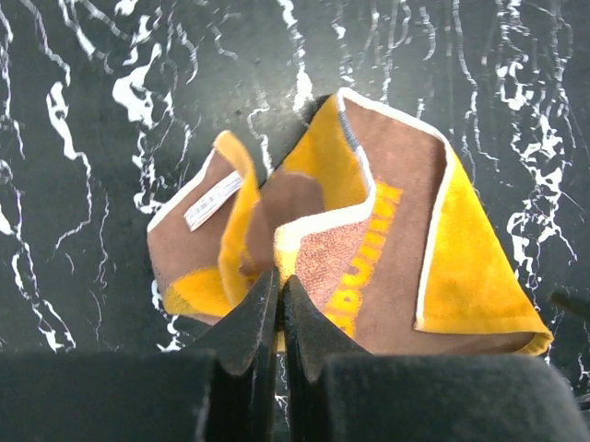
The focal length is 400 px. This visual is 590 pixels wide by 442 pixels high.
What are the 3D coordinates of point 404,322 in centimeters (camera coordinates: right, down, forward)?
(9.9, 9.3, 36.4)

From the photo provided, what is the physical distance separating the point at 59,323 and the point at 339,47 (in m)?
0.306

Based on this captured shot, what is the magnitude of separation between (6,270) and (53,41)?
0.552 feet

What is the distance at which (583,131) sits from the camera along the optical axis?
368mm

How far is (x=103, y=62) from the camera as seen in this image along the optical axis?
0.277m

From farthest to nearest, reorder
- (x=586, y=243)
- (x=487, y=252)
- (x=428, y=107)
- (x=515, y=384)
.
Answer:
(x=586, y=243) → (x=487, y=252) → (x=428, y=107) → (x=515, y=384)

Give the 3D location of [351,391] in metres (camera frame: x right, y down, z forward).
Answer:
(0.005, 0.014, 0.032)

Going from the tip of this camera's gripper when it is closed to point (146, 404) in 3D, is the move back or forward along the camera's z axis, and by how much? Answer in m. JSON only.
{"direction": "back", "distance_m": 0.118}

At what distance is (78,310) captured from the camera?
0.998ft

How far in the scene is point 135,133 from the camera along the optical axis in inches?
11.41

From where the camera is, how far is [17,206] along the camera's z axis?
0.282m

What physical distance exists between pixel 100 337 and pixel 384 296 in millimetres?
240

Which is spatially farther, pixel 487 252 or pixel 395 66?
pixel 487 252

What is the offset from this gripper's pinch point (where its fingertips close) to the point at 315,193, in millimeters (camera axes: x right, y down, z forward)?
(21, -41, 157)

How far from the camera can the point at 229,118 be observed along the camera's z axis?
301mm

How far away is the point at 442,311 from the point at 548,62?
23.7 cm

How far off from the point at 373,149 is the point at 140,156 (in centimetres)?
18.1

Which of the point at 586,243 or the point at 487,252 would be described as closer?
the point at 487,252

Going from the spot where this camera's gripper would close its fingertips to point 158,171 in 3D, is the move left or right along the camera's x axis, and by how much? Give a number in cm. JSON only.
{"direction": "left", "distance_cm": 9.8}

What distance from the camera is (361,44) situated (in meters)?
0.312

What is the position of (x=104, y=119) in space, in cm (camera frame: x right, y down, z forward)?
(-13.7, -7.4, 28.4)

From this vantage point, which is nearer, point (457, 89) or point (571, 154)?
point (457, 89)

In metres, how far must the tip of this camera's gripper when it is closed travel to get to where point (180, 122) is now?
0.191

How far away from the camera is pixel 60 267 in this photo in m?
0.295

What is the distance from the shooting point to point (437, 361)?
3.4 centimetres

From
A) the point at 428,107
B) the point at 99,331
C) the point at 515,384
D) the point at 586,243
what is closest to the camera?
the point at 515,384

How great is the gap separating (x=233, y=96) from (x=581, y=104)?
1.020 feet
